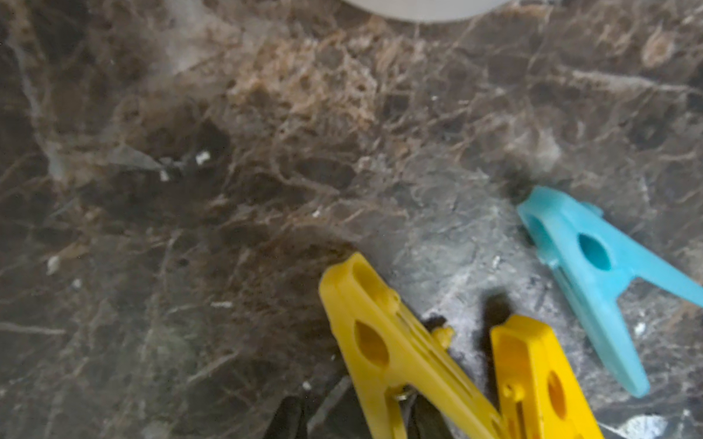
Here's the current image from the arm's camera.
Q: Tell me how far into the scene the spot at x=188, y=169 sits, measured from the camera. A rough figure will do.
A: 9 centimeters from the camera.
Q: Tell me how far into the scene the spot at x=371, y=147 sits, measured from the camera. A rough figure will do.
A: 9 centimeters from the camera.
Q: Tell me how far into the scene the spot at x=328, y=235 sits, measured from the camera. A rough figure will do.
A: 9 centimeters from the camera.
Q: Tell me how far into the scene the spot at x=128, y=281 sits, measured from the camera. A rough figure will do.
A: 9 centimeters from the camera.
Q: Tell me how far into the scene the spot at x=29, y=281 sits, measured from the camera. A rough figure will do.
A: 9 centimeters from the camera.
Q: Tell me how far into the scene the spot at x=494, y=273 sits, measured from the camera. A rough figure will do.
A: 10 centimeters from the camera.
